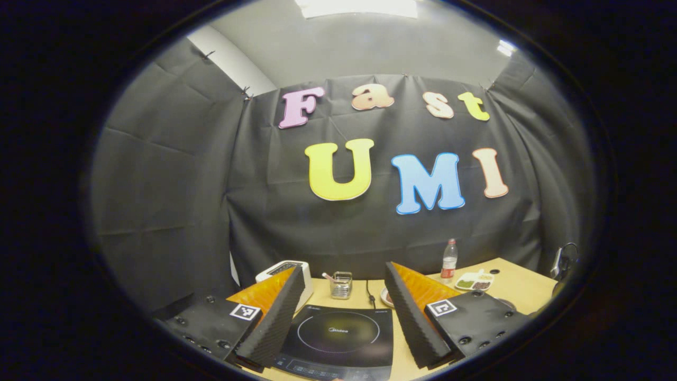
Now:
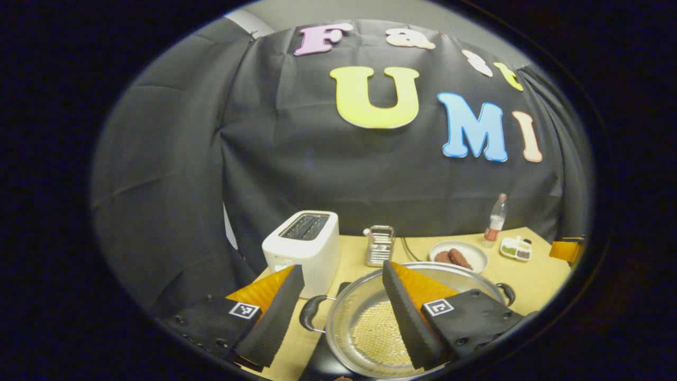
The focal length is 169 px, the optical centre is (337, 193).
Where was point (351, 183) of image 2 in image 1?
[322, 241]
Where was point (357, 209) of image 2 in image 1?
[329, 260]
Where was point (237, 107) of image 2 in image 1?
[238, 175]
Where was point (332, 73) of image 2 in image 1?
[306, 151]
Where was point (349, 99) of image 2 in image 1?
[318, 177]
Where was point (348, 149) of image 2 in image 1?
[319, 216]
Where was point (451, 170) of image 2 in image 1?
[406, 225]
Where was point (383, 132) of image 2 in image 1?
[345, 201]
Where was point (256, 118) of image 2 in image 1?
[253, 189]
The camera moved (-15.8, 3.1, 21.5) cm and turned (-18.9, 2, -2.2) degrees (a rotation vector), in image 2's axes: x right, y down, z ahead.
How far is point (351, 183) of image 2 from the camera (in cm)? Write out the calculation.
Same point in image 1: (322, 241)
Lens distortion: too large to triangulate
Depth ≈ 62.0 cm
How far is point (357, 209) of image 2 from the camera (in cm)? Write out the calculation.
Same point in image 1: (329, 260)
Lens distortion: too large to triangulate
Depth ≈ 64.8 cm
